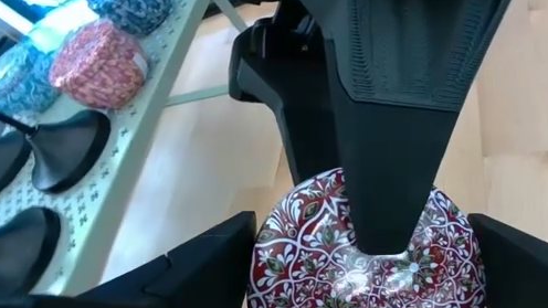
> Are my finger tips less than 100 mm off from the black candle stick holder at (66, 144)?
no
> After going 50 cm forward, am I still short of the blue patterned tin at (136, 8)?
no
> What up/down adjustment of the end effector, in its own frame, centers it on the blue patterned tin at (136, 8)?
up: 77 mm
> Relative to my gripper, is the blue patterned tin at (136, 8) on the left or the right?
left
